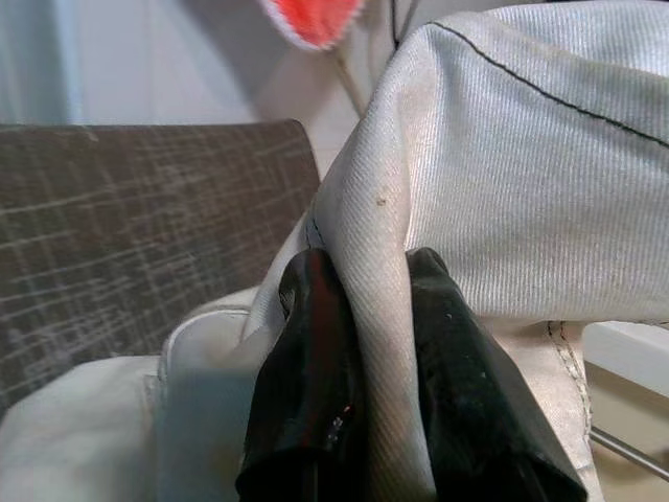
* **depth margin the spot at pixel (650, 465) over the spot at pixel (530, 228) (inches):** 9.2
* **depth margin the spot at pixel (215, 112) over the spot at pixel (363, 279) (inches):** 12.8
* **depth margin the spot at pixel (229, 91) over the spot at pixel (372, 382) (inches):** 13.1
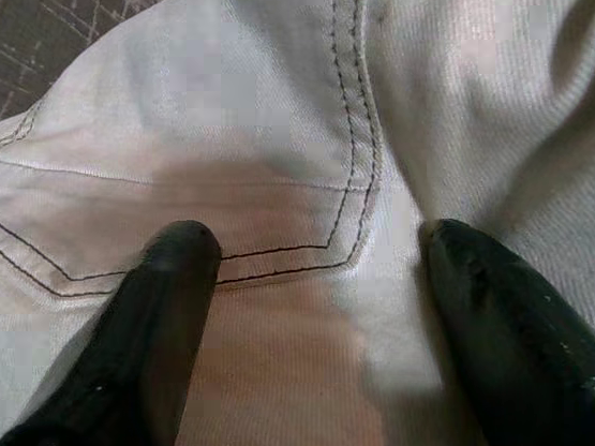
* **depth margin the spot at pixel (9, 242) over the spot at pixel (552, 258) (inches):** 1.1
